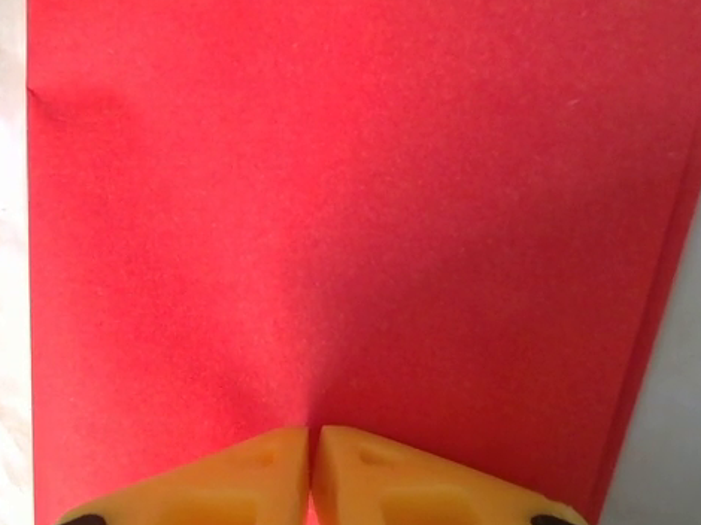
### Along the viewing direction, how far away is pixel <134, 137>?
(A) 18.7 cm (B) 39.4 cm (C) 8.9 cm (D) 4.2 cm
C

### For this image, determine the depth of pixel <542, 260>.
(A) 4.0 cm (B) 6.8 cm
B

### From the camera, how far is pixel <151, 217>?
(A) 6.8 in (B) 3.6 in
B

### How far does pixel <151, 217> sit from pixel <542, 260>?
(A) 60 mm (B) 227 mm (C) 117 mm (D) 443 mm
A

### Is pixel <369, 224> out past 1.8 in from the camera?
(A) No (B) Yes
B

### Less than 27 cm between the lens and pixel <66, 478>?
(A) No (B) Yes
B

